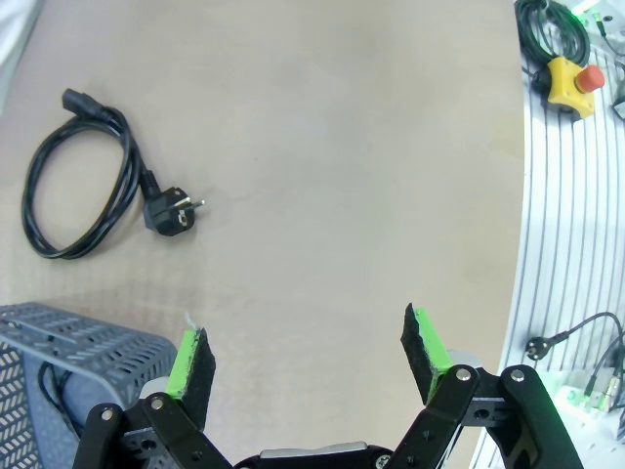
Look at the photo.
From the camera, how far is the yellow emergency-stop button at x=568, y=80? approximately 0.392 m
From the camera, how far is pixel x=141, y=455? approximately 0.082 m
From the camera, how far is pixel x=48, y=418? approximately 0.292 m
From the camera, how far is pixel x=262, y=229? approximately 0.297 m
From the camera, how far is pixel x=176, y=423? approximately 0.078 m
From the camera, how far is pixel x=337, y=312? approximately 0.298 m
